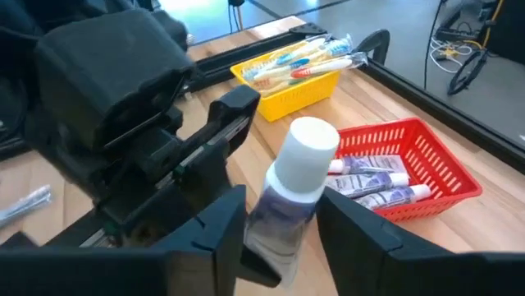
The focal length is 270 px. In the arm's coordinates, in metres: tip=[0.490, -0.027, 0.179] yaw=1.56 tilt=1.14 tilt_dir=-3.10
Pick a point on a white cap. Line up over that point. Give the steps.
White cap: at (308, 144)
Where the gripper would land: (285, 194)
Offset right in the picture ≈ 0.008 m
Offset up in the picture ≈ -0.003 m
Picture right, in the arm's axes = (cos(yaw), sin(yaw)) = (cos(1.56), sin(1.56)) = (0.011, 1.000)
Picture up, in the arm's axes = (-sin(yaw), cos(yaw)) = (-1.000, 0.011)
Move = offset right × picture right + offset up × picture up = 0.008 × (0.011, 1.000) + (-0.003) × (-1.000, 0.011) = (0.003, 0.008) m
New position = tip + move = (0.490, -0.027) + (0.003, 0.008) = (0.493, -0.019) m
Length of the move = √(0.003² + 0.008²) = 0.009 m
Lined up to begin with (within 0.02 m)? 0.009 < 0.02, so yes
